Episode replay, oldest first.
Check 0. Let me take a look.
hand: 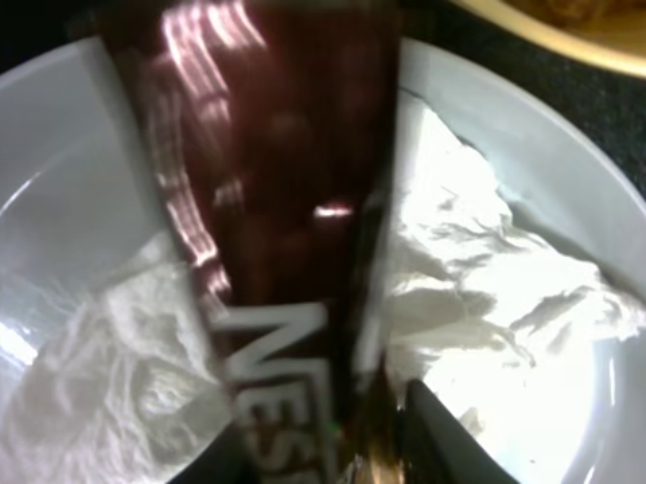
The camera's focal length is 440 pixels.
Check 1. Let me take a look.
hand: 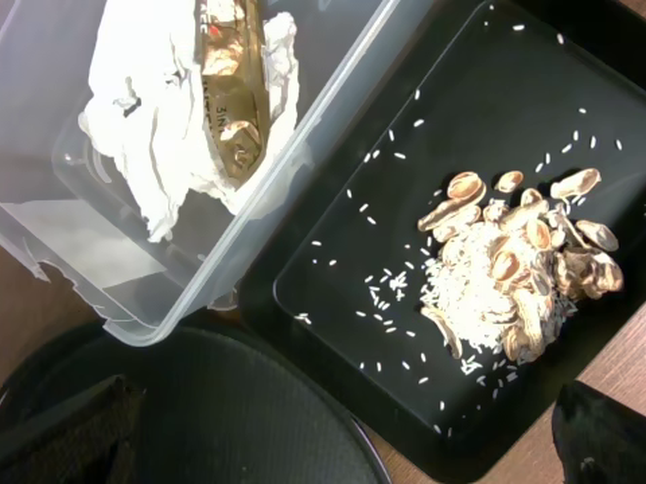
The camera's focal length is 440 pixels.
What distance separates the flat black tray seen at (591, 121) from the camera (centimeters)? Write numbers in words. twenty-six centimetres
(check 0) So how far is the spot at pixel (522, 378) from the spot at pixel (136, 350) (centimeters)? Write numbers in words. nine centimetres
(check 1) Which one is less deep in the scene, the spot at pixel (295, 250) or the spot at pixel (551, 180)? the spot at pixel (551, 180)
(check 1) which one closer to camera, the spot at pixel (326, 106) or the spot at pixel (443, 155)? the spot at pixel (326, 106)
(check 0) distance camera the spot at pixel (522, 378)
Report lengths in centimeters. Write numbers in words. eleven centimetres
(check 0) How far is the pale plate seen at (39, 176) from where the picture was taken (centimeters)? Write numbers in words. ten centimetres
